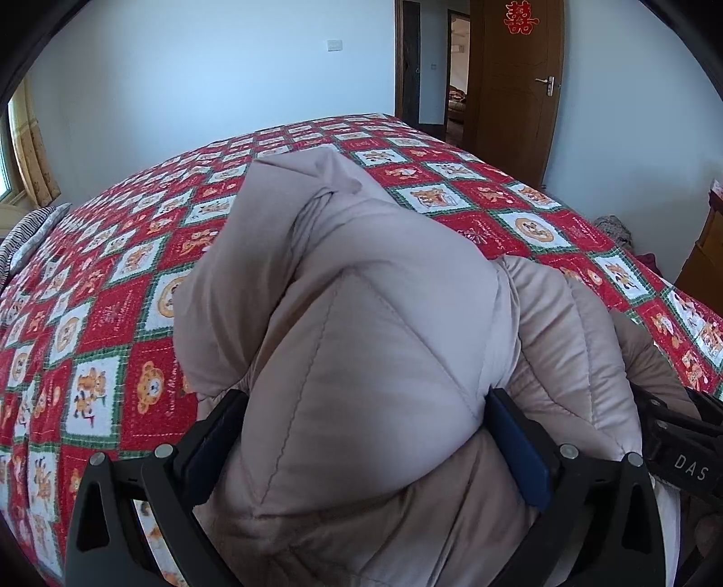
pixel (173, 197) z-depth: 0.408 m.
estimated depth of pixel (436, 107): 3.012 m.
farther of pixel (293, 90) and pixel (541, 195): Pixel (293, 90).
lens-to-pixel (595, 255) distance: 0.255 m.
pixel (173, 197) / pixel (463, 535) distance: 0.601 m.
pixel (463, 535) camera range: 0.067 m.
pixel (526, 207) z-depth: 0.322 m.
